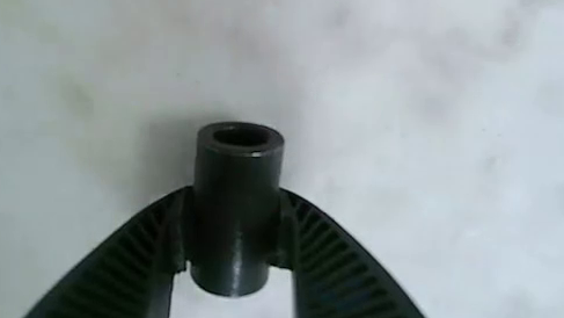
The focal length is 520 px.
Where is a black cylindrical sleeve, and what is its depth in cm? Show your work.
Pixel: (239, 179)
Endpoints: (229, 295), (241, 123)
Size in the image = √((241 − 229)² + (295 − 123)²) = 172 px
Actual size ≈ 3.9 cm
Depth = focal length × actual size ÷ size in the image = 520 × 3.9 ÷ 172 = 11.8 cm
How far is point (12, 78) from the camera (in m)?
0.122
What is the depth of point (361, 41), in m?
0.121
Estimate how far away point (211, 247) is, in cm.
11.5
